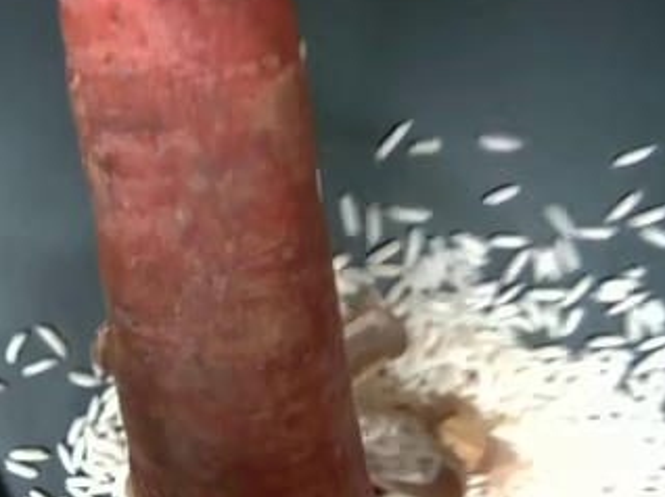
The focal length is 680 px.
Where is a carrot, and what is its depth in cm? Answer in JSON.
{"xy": [185, 69], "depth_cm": 6.0}
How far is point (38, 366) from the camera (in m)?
0.124
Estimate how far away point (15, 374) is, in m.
0.124
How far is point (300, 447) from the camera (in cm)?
6.8
